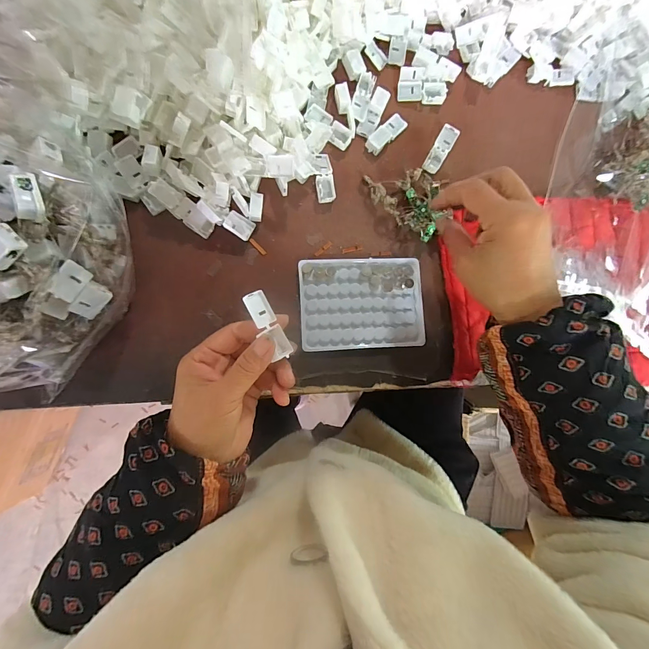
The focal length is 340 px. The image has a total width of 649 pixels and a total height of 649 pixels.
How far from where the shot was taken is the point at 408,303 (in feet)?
1.212

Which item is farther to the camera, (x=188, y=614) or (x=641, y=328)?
(x=641, y=328)

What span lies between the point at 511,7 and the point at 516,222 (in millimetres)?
335

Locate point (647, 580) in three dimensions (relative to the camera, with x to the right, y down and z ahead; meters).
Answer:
(0.197, 0.157, 0.210)

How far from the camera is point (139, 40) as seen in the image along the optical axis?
0.956ft

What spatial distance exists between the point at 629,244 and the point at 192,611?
1.744 feet

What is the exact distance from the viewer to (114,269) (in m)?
0.285

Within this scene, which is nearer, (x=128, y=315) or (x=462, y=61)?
(x=128, y=315)

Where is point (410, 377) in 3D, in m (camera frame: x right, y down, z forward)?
(0.092, 0.057, 0.367)

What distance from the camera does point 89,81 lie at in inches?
11.67

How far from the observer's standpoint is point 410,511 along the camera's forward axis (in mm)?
255

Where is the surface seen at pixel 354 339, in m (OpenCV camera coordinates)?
(0.031, 0.016, 0.356)

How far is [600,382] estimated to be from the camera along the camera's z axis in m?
0.240

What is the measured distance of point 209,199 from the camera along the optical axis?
332mm

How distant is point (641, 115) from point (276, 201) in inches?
17.70

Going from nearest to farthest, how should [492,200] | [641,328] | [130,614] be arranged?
[130,614] < [492,200] < [641,328]

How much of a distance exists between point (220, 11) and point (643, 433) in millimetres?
488

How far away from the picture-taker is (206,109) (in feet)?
1.072

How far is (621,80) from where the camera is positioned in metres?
0.426

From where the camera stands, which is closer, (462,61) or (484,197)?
(484,197)

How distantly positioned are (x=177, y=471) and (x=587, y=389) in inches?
11.58

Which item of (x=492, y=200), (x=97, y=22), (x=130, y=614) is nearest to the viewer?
(x=130, y=614)

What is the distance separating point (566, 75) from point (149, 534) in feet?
2.097
